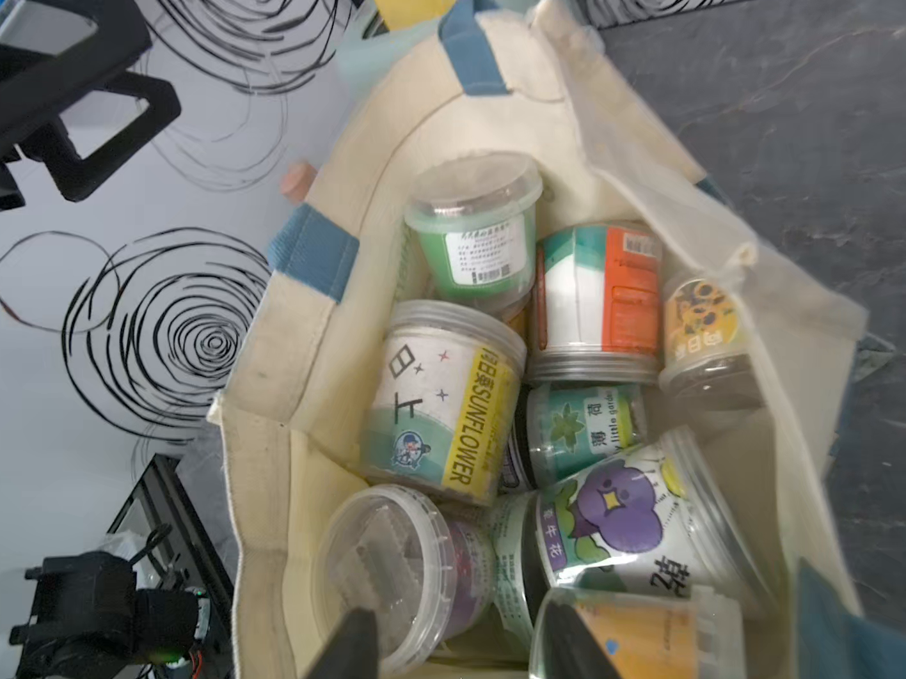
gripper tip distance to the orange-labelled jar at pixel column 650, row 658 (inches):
3.2
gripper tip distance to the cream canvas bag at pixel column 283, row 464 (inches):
4.6
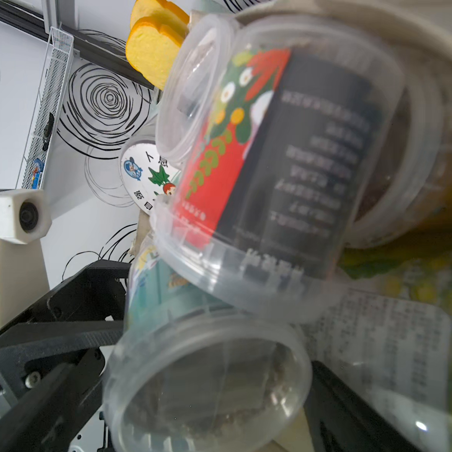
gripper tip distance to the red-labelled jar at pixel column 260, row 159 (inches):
3.0
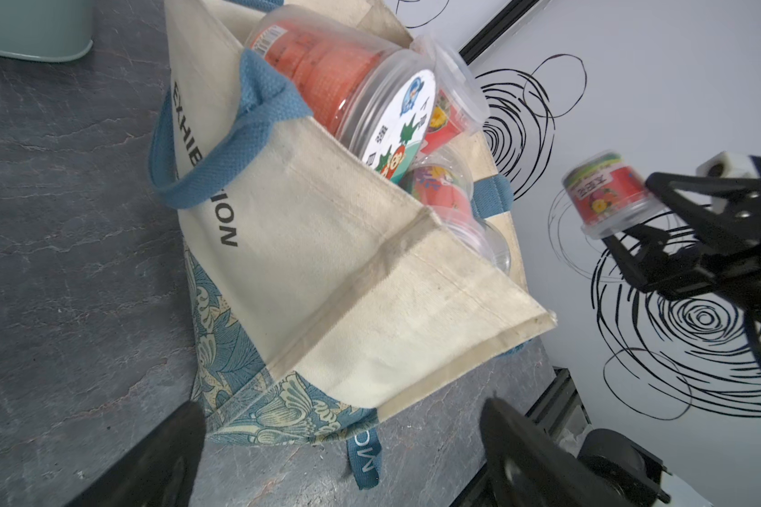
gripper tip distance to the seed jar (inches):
13.8
